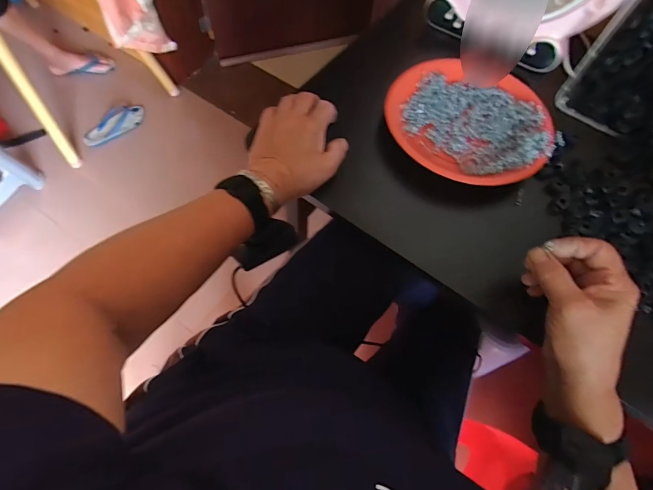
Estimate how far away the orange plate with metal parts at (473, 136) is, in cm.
44.1
